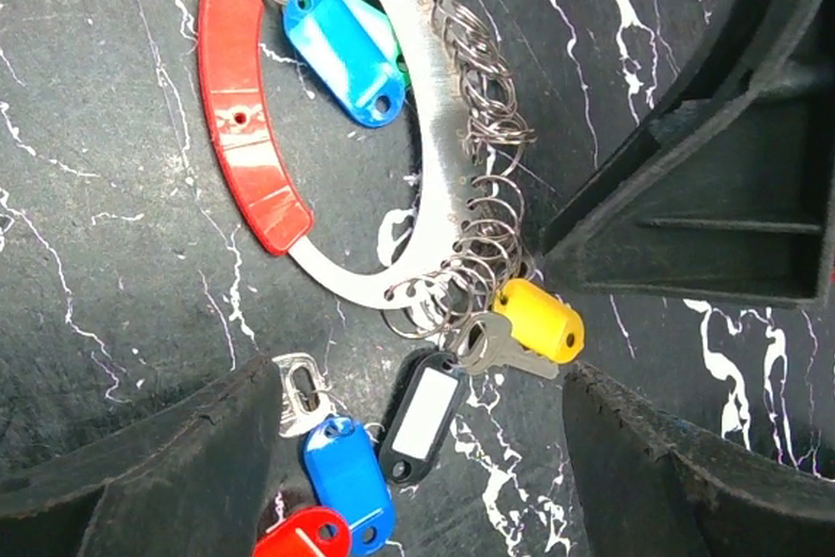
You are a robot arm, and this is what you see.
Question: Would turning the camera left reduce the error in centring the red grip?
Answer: yes

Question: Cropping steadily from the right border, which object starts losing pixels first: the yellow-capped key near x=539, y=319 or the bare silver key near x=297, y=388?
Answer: the yellow-capped key

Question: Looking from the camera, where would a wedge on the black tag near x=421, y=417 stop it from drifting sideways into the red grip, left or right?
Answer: left

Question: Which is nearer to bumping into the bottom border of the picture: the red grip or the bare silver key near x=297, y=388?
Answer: the bare silver key

